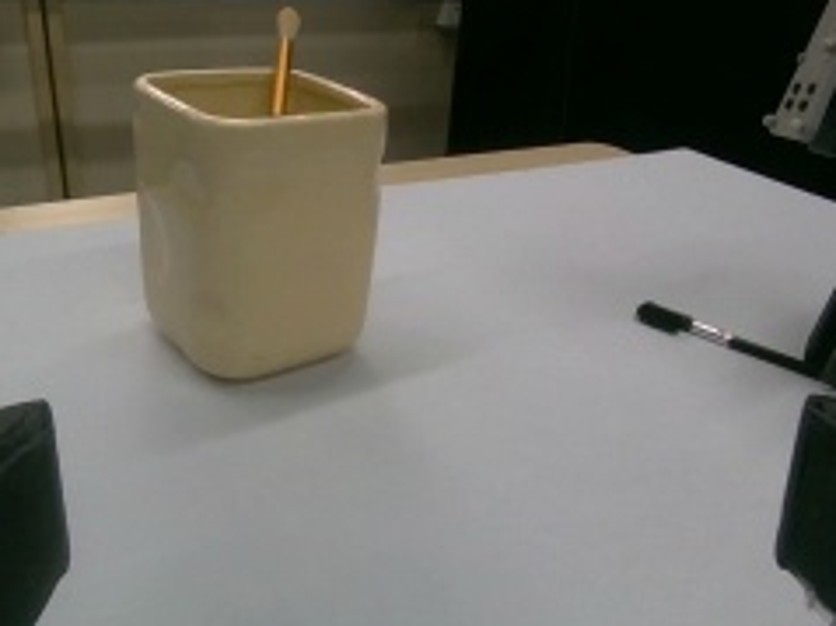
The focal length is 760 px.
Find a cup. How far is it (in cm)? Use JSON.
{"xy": [257, 180], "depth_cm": 26.8}
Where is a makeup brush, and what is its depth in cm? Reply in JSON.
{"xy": [288, 19], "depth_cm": 33.2}
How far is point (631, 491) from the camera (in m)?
0.282
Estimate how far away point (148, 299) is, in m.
0.336
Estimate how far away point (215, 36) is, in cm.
153.2
